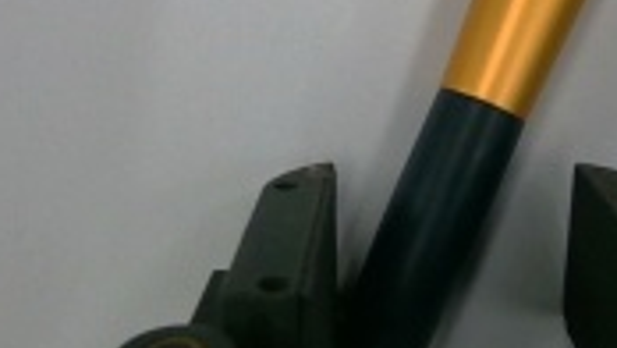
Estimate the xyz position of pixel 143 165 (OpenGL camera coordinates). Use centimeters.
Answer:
(-2.4, 0.1, -11.6)

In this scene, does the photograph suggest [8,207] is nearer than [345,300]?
No

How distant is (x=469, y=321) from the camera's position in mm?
111

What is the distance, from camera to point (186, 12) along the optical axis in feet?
0.377

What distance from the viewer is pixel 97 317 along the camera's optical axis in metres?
0.117

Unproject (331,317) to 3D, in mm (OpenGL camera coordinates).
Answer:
(3, -16, -88)

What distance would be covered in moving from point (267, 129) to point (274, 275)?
0.144ft

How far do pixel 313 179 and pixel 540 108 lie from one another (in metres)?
0.038

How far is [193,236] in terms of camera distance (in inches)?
4.53

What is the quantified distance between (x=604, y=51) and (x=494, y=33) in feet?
0.092

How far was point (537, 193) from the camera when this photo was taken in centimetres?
10.9

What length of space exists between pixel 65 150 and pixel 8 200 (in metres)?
0.011

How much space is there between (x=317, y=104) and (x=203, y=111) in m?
0.017

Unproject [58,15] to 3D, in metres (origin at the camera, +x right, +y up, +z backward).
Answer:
(-0.036, 0.023, -0.117)

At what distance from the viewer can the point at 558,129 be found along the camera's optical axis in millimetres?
109

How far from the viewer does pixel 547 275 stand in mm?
109

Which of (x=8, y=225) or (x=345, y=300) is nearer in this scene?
(x=345, y=300)

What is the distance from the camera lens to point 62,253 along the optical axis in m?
0.117

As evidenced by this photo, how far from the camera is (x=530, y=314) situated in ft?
0.360

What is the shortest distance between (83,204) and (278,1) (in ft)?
0.135
